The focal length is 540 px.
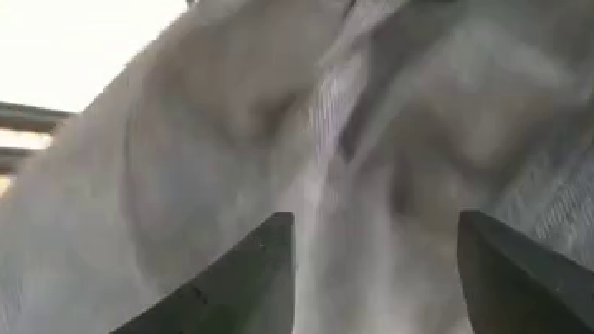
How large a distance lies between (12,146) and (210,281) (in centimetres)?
49.2

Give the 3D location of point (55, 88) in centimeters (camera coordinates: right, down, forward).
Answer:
(-25.4, -8.4, 58.8)

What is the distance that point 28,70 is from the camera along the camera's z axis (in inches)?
22.85

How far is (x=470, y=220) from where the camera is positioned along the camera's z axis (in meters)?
0.100

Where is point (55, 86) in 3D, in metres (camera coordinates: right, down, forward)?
(-0.255, -0.086, 0.589)

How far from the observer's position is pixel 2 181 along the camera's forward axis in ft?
1.615

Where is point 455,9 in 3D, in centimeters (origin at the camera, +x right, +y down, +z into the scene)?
(3.4, -3.4, 11.3)

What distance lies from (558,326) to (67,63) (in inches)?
25.37

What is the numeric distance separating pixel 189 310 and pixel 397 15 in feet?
0.259

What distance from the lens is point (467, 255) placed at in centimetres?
9.9

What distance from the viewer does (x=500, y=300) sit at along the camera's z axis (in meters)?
0.085

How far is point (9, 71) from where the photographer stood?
56.2 centimetres

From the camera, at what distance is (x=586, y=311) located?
64 millimetres

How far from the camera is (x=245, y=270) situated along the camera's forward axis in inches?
3.14

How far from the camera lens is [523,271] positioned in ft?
0.251
